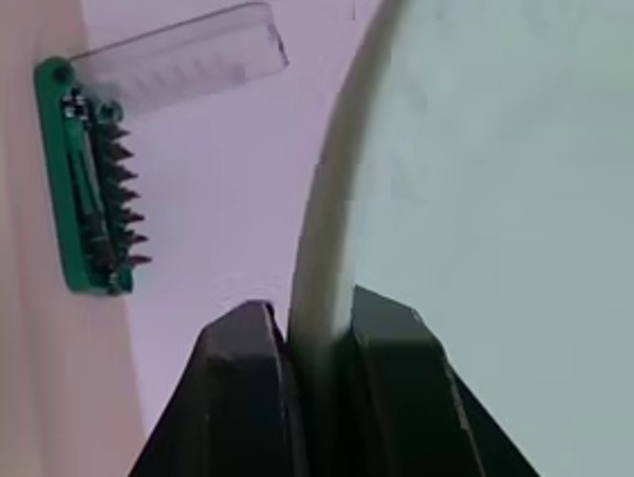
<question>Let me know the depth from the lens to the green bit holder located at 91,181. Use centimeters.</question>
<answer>58.7</answer>
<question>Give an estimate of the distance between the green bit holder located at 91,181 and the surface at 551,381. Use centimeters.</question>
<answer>48.5</answer>
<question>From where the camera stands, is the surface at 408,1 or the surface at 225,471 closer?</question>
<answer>surface at 225,471</answer>
